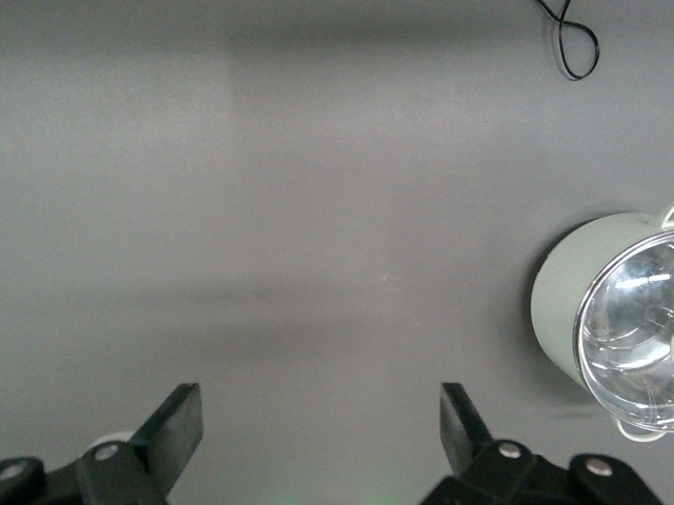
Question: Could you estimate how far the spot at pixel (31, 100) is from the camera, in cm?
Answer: About 53.2 centimeters.

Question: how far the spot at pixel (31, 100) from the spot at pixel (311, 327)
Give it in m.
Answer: About 0.483 meters.

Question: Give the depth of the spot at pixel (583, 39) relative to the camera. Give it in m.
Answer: About 0.512 meters.

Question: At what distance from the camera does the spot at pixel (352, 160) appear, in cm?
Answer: About 54.5 centimeters.

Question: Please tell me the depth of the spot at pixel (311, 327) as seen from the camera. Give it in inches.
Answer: About 23.4 inches.

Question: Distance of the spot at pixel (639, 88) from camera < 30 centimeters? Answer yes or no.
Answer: No.

